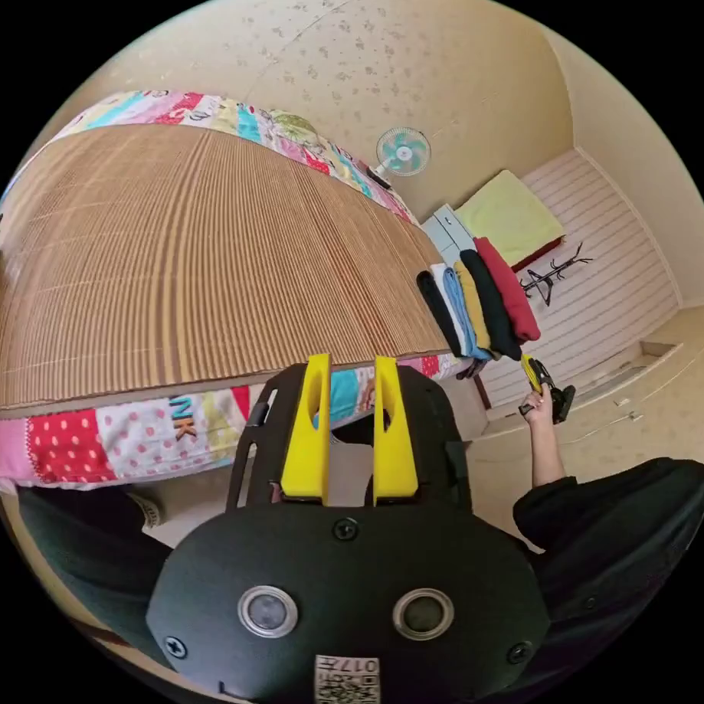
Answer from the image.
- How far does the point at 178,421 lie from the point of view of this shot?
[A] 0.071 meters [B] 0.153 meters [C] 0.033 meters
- [B]
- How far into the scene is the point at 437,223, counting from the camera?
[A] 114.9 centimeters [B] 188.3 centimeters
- [B]
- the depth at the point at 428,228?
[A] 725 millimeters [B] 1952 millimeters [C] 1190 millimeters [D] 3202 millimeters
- [B]
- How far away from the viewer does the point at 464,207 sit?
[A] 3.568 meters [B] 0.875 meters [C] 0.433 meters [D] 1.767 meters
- [D]
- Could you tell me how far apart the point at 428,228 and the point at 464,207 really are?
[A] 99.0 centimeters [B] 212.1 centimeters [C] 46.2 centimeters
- [C]
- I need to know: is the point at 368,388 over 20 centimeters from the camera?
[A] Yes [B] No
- [A]
